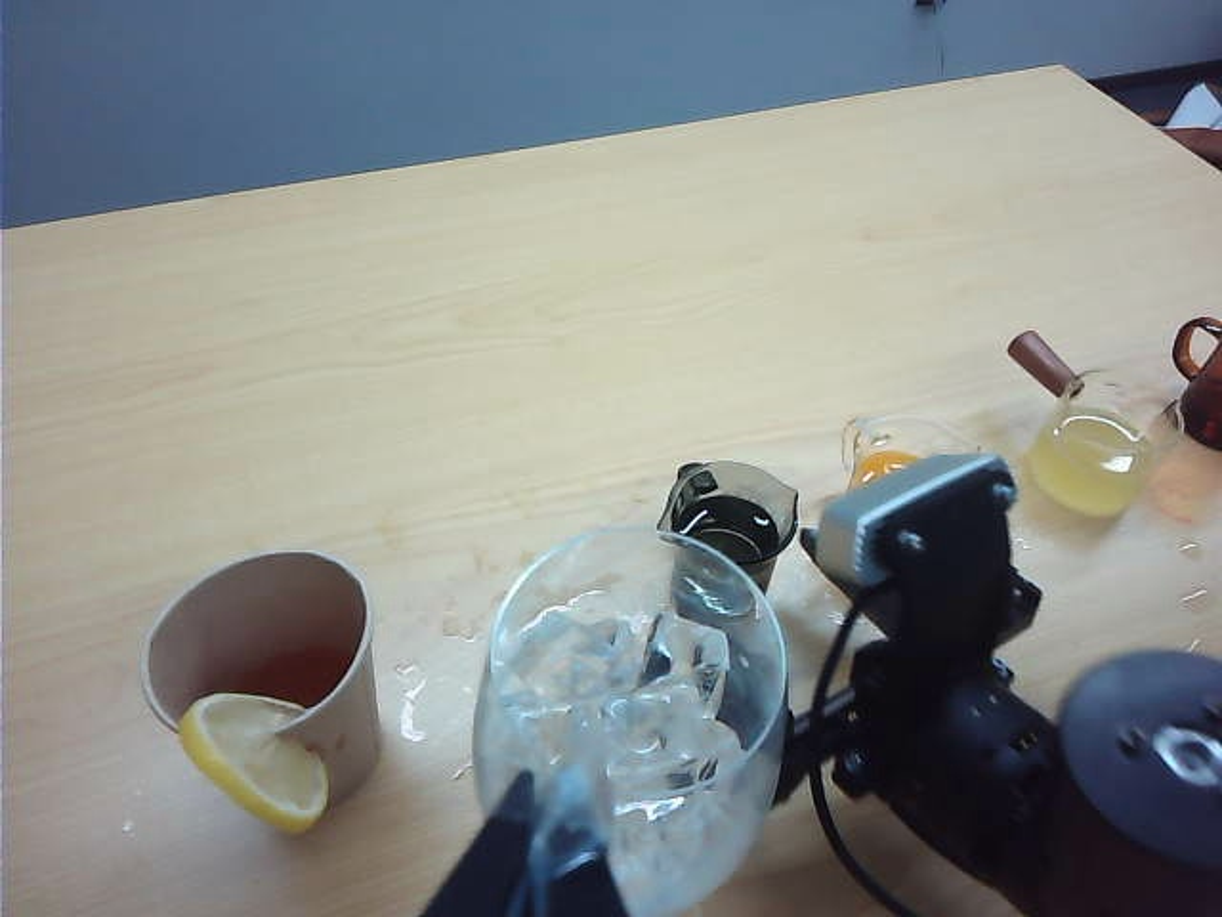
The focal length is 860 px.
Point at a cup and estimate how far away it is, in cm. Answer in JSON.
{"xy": [277, 625], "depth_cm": 34.8}
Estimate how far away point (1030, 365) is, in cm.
50.3
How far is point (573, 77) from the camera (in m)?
1.666
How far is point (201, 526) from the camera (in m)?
0.444
